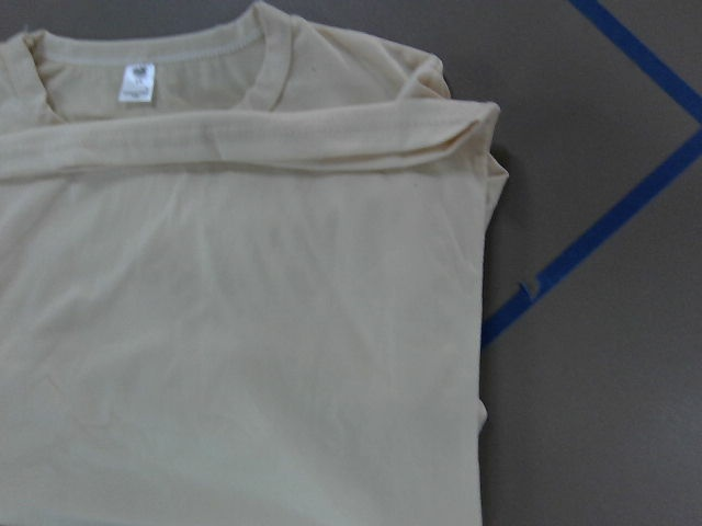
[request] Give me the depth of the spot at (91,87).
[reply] 32 cm.
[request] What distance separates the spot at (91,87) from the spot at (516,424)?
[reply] 33 cm.
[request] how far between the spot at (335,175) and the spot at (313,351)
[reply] 10 cm.
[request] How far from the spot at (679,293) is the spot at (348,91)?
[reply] 21 cm.
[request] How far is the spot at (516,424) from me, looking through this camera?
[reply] 27 cm.
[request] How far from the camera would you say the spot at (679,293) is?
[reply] 26 cm.
